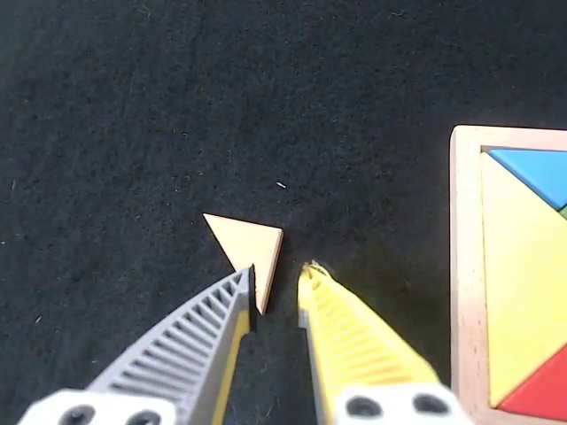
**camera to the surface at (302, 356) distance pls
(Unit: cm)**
15.1 centimeters

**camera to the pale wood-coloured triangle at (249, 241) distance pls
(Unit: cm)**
16.4 centimeters

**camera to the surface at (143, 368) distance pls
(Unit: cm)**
8.4 centimeters

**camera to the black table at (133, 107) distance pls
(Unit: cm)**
20.6 centimeters

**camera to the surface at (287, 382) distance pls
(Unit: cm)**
14.9 centimeters

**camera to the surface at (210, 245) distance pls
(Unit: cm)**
17.2 centimeters

